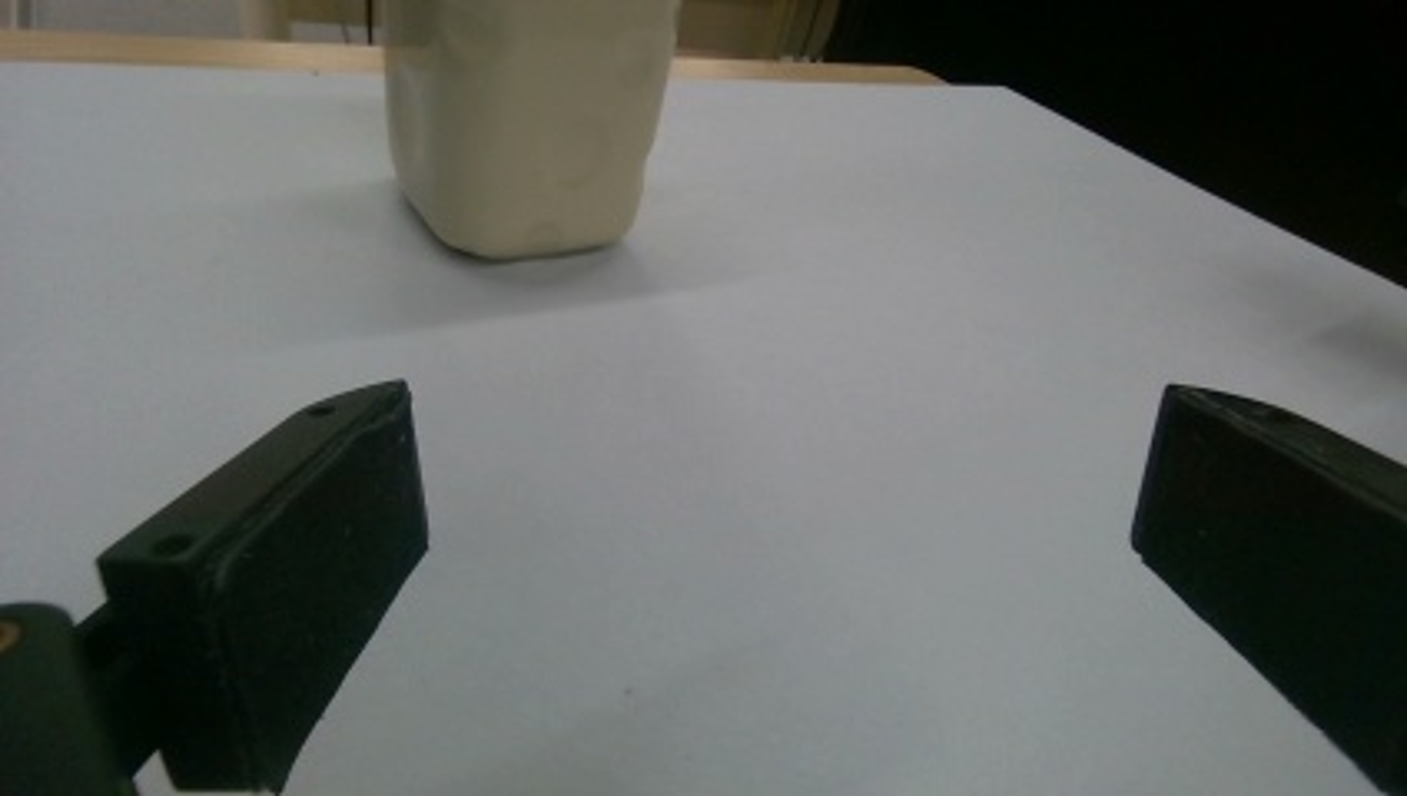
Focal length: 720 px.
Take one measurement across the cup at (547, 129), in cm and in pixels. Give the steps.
Real size ≈ 9.7 cm
Opposite edges: (389, 129), (655, 129)
Size in pixels = 655 − 389 = 266 px
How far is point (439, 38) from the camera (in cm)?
21.1
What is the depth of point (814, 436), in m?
0.235
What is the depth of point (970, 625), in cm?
19.2
